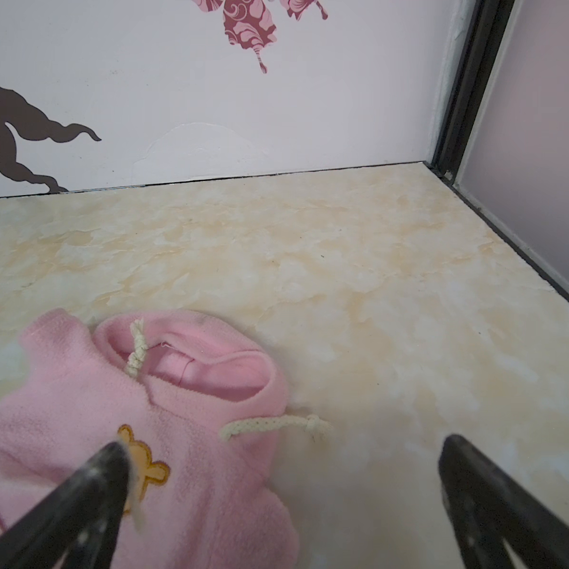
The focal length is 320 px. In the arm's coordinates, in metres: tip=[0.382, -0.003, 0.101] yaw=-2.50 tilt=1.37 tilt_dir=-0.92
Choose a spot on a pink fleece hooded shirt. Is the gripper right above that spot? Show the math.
Pink fleece hooded shirt: at (209, 380)
Where the gripper would land: (287, 546)
Offset right in the image ≈ -0.051 m
Offset up in the image ≈ 0.083 m
Image right, in the arm's axes = (cos(yaw), sin(yaw)) = (cos(-2.50), sin(-2.50)) = (-0.801, -0.598)
Image up, in the arm's axes = (-sin(yaw), cos(yaw)) = (0.598, -0.801)
Move = offset right × image right + offset up × image up = -0.051 × (-0.801, -0.598) + 0.083 × (0.598, -0.801) = (0.090, -0.036) m
Target = tip + move = (0.382, -0.003) + (0.090, -0.036) = (0.472, -0.039) m
Distance to move = √(0.090² + (-0.036)²) = 0.097 m
Lined up (within 0.02 m)? 0.097 ≥ 0.02, so no
